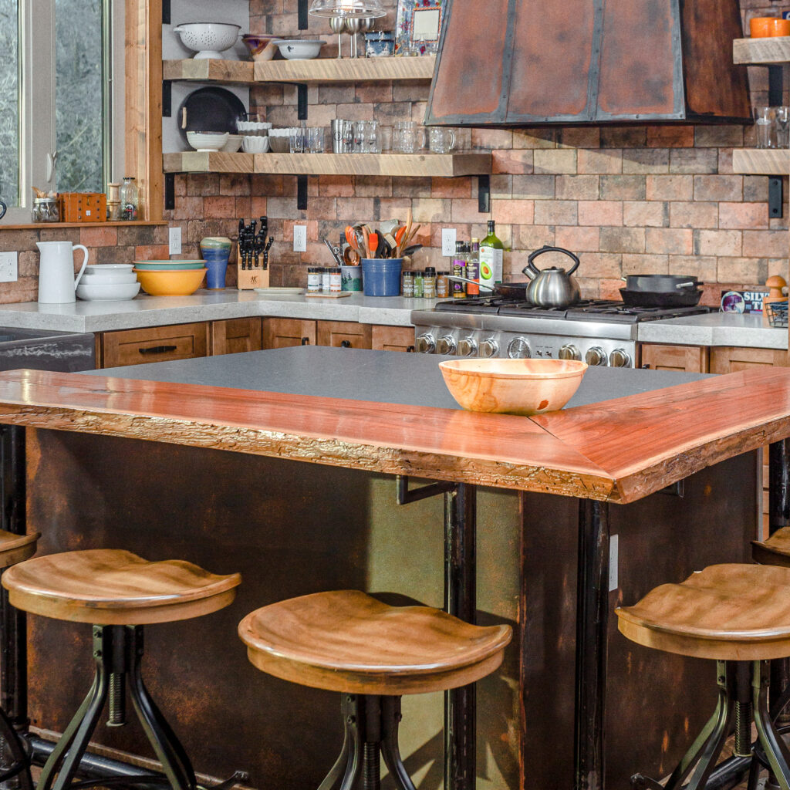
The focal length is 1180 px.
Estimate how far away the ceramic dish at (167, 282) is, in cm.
542.6
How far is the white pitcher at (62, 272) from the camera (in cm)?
494.9
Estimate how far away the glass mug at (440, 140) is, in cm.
534.4
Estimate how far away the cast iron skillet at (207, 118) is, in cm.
592.6
